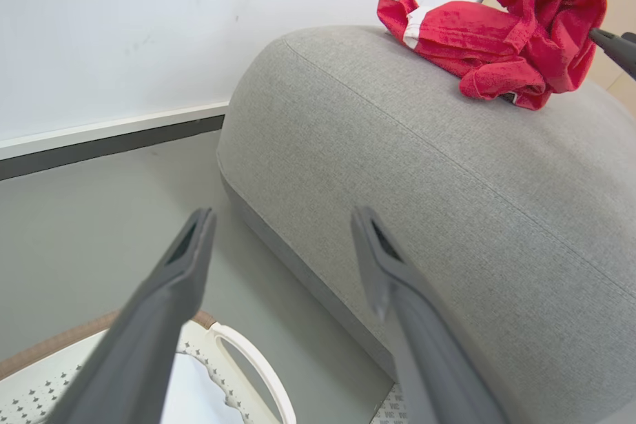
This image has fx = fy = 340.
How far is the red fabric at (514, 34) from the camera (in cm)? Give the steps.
Actual size: about 17.9 cm
Edges: (429, 11), (593, 55)
Size in pixels = sqrt((593 - 429)^2 + (55 - 11)^2) = 170 px
Depth = focal length * actual size / size in pixels = 340 * 17.9 / 170 = 35.8 cm
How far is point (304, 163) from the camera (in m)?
0.401
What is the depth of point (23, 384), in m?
0.257
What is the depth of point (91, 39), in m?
0.484
